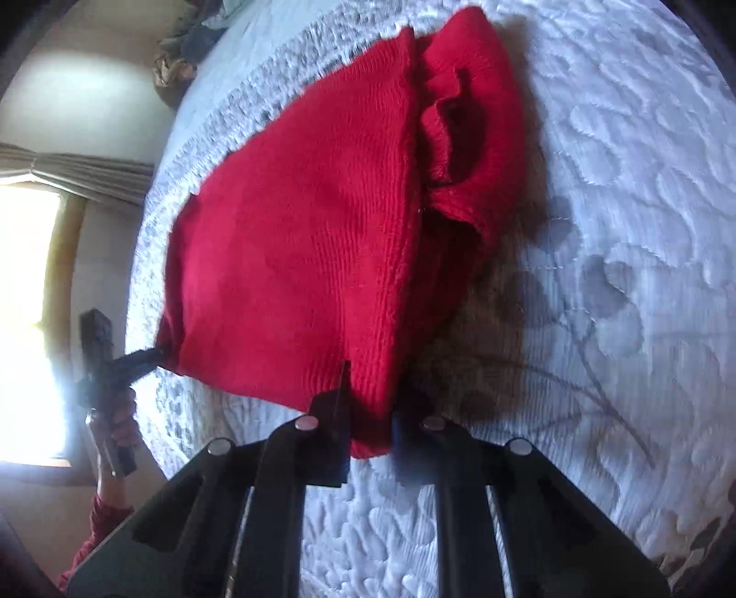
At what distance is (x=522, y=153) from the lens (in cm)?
9.4

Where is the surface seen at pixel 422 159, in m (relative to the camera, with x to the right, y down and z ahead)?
(0.021, -0.055, 0.097)

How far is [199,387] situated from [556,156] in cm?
39.6

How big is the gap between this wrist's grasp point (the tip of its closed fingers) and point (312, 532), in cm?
15.2

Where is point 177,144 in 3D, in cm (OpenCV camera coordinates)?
(-56.9, -47.4, 59.8)

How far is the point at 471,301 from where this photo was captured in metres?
0.114

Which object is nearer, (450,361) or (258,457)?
(258,457)

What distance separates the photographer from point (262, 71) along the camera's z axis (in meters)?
0.328

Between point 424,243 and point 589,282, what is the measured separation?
0.220ft

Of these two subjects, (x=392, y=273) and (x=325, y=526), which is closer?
(x=392, y=273)

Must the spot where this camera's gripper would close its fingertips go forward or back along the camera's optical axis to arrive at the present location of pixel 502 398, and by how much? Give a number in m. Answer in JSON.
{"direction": "back", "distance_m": 0.028}

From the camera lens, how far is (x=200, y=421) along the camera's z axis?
0.295 m

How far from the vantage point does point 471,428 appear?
107 mm

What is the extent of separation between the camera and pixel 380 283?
0.097 m

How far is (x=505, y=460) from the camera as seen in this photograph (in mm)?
62

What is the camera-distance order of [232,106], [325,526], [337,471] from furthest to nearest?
[232,106] → [325,526] → [337,471]

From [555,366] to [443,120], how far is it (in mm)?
105

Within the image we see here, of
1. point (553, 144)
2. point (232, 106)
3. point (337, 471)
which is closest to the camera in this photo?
point (337, 471)

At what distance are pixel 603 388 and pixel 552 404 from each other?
22mm

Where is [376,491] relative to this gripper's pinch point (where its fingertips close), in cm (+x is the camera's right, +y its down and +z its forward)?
(0.3, 7.0, 0.7)

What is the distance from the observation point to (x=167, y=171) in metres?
0.604

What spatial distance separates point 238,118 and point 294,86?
0.153 metres

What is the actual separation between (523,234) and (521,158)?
0.033 meters

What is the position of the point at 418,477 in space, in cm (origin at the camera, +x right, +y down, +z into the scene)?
(1.4, 4.9, 6.8)

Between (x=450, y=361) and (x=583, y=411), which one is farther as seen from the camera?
(x=450, y=361)

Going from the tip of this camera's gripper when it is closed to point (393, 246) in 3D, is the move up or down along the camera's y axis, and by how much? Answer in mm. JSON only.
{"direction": "up", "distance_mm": 56}

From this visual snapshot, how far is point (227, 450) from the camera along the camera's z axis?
6.6 centimetres
